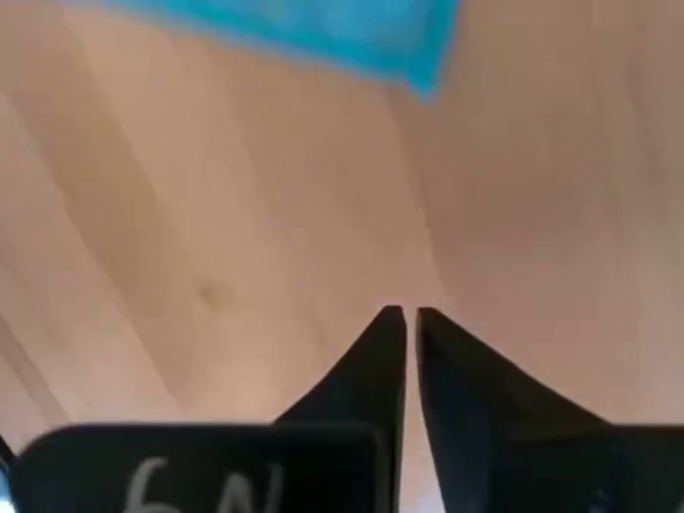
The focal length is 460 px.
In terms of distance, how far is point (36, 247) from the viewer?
20.5 cm

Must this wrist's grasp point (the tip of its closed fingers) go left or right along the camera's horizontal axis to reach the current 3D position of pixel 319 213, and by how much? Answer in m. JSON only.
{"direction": "left", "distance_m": 0.023}

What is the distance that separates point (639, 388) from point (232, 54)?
142 mm

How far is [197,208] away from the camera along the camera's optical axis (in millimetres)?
157

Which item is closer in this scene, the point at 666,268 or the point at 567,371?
the point at 666,268

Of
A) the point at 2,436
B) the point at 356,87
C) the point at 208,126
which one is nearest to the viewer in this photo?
the point at 356,87

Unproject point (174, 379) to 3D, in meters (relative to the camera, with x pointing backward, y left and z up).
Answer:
(-0.206, 0.073, -0.054)

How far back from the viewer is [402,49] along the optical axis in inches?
4.24

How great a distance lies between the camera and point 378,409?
62mm

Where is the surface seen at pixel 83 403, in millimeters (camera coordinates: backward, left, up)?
(-251, 136, -78)

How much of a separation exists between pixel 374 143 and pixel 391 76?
0.02 m

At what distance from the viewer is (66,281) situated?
207 millimetres

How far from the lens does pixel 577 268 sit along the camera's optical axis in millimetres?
113

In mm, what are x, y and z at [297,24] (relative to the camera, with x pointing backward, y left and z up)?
(-116, 11, 58)

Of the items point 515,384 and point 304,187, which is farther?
point 304,187

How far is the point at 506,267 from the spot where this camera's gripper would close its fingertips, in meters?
0.03

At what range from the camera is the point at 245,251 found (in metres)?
0.16

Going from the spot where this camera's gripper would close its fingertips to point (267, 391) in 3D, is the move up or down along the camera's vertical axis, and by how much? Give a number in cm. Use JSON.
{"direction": "down", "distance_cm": 3.5}

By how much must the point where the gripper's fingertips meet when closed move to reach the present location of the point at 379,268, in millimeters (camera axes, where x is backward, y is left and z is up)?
(-28, 5, 14)

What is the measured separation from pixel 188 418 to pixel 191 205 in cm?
11.0

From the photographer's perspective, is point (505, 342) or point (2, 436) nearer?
point (505, 342)

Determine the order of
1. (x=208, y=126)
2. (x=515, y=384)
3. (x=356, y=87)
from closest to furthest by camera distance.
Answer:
1. (x=515, y=384)
2. (x=356, y=87)
3. (x=208, y=126)

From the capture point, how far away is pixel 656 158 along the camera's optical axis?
0.10 m

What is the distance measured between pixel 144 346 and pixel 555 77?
0.19m

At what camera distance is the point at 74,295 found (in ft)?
0.69

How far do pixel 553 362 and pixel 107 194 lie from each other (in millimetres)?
160

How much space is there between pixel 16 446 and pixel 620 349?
1.206 feet
